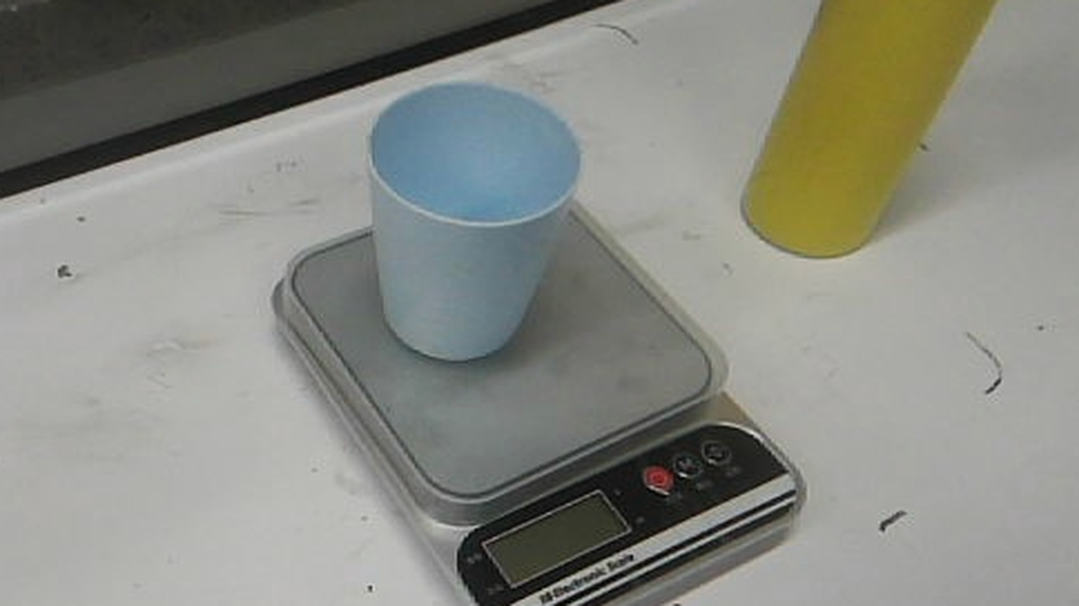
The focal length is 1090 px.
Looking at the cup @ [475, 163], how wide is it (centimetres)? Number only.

6.6

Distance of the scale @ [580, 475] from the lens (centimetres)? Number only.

42.3

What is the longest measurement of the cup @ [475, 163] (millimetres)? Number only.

101

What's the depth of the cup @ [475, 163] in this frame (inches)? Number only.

16.6

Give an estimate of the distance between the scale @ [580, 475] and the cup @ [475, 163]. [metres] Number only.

0.127

